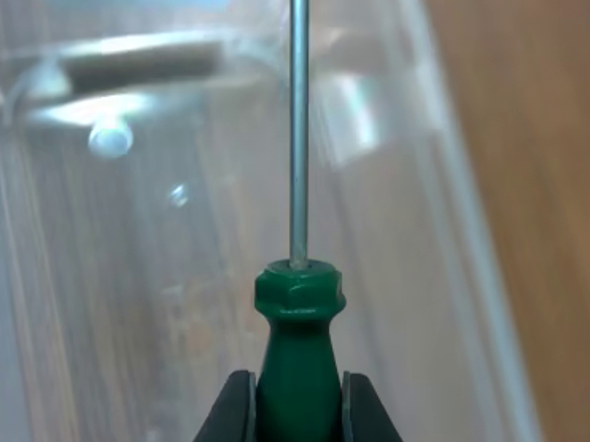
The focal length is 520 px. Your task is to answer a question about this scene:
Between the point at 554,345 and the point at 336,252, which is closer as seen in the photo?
the point at 336,252

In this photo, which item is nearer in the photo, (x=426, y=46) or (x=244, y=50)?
(x=244, y=50)

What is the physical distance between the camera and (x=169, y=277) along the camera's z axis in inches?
9.74

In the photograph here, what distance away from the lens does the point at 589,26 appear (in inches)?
13.45

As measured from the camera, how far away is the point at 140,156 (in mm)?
254

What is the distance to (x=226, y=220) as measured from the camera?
259 millimetres

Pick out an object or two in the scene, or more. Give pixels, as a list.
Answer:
- thin steel shaft (299, 164)

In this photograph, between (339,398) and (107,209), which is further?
(107,209)

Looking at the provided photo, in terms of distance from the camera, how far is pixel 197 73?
0.878ft

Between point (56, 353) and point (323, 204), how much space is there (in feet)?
0.475

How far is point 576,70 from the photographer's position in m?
0.332

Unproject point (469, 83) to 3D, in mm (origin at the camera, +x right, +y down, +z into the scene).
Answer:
(106, -84, 310)

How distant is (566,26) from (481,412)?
0.833ft

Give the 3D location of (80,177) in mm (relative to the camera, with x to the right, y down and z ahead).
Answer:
(-102, -21, 245)

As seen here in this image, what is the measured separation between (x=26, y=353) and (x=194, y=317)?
74 millimetres

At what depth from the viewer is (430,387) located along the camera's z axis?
0.270m

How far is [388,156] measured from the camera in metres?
0.287

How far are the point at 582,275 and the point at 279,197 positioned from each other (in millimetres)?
190
